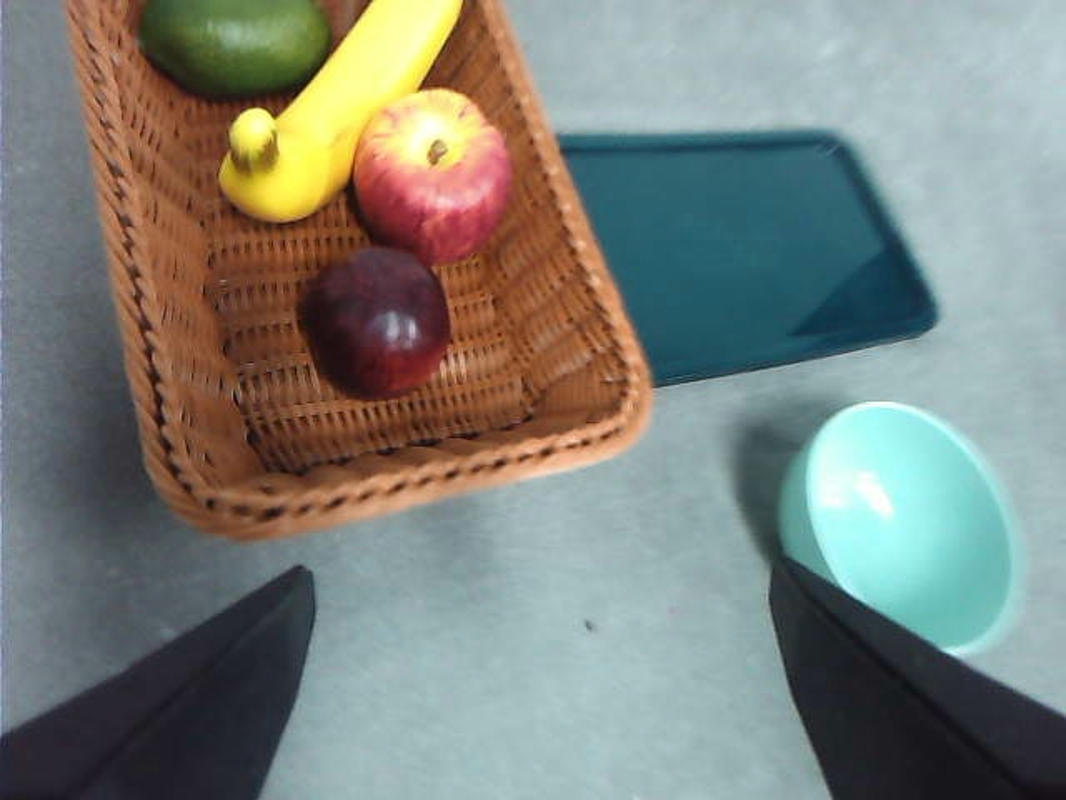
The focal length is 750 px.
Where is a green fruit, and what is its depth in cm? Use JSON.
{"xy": [224, 49], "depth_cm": 33.7}
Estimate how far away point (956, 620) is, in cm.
36.3
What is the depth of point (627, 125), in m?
0.477
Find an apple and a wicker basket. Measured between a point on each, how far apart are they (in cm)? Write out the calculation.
Apple: pixel (430, 174), depth ≈ 31.8 cm
Wicker basket: pixel (257, 450), depth ≈ 31.4 cm
Offset in the image plane ≈ 13.6 cm
Depth offset = 31.8 − 31.4 = 0.4 cm
Total distance = √(offset in the image plane² + depth offset²) = √(13.6² + 0.4²) = 13.6 cm
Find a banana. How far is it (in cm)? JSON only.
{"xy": [287, 165], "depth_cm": 30.0}
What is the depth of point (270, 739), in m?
0.108
